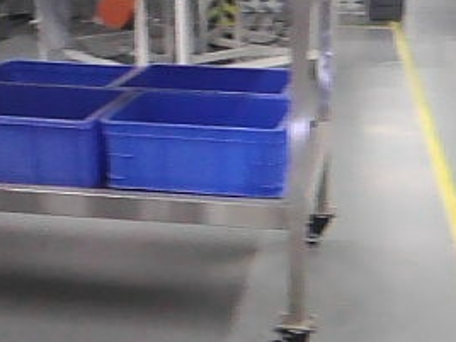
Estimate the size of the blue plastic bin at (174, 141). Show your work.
Actual span ≈ 39.9 cm
Edge pixels: (107, 139), (287, 147)
Span in pixels = √((287 − 107)² + (147 − 139)²) = 180 px
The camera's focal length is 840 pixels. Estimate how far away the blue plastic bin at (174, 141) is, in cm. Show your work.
Depth = focal length × actual span ÷ span in pixels = 840 × 39.9 ÷ 180 = 186.2 cm
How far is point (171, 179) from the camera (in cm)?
187.4
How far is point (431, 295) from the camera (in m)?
2.308
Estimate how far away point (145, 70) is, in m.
2.241
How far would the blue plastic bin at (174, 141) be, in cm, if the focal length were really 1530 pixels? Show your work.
Depth = focal length × actual span ÷ span in pixels = 1530 × 39.9 ÷ 180 = 339.1 cm
